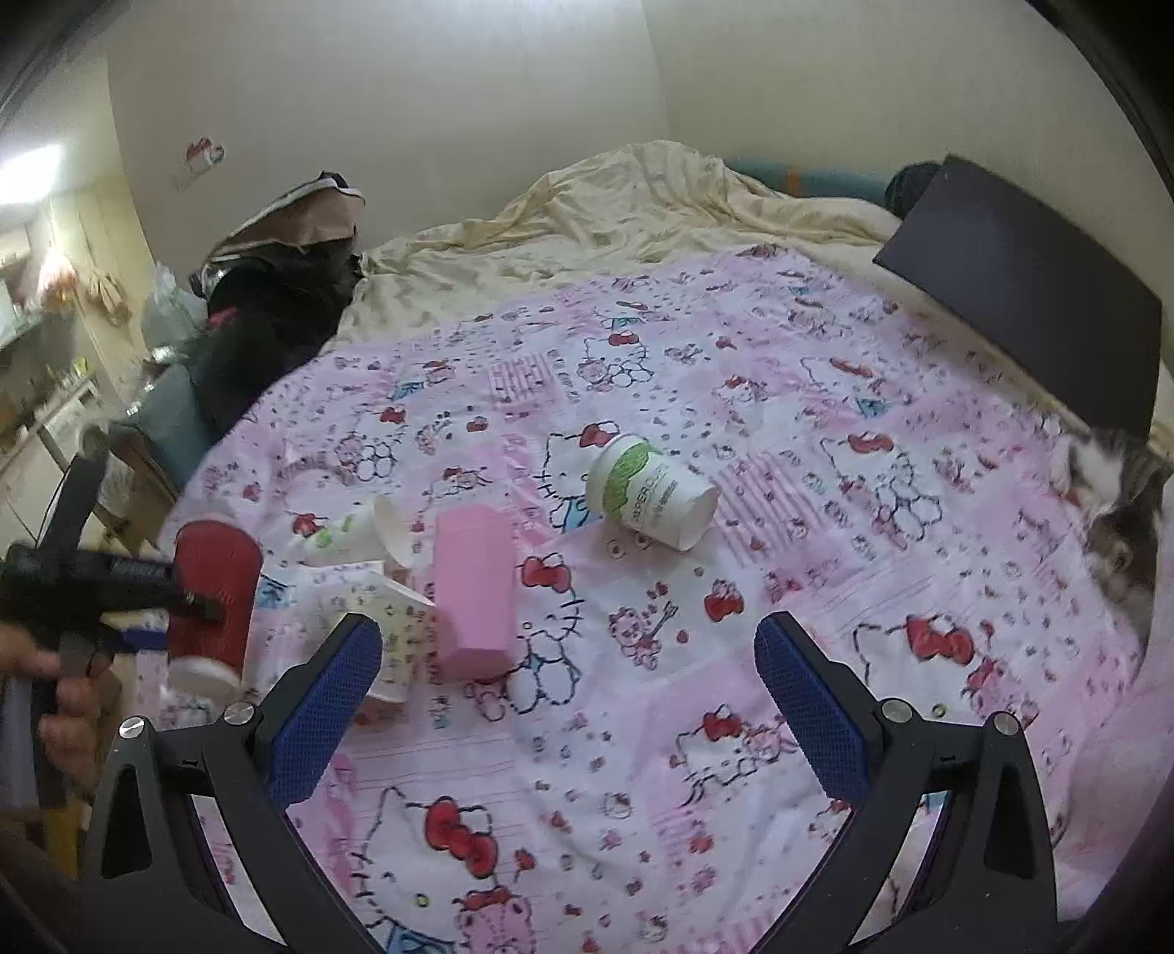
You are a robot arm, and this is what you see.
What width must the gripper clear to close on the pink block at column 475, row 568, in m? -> around 0.054 m
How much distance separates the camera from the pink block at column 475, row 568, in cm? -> around 30.4 cm
